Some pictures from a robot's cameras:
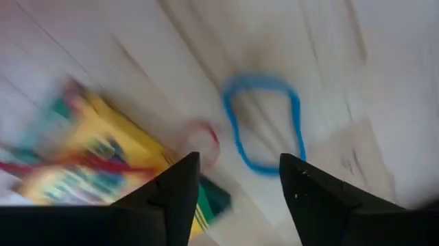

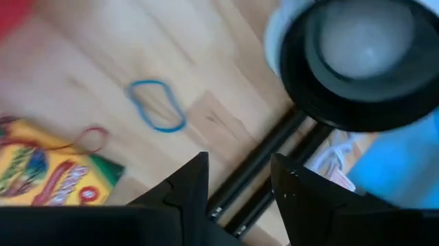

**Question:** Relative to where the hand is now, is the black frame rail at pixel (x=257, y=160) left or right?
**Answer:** right

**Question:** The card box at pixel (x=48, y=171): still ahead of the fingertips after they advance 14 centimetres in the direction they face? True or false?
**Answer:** false

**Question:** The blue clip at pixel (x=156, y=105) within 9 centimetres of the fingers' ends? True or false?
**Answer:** false

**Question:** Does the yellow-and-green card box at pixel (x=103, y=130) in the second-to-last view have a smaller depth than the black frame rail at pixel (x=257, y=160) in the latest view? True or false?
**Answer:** true

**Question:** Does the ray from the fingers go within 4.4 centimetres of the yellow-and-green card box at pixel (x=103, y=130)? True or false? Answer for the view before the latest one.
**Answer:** false

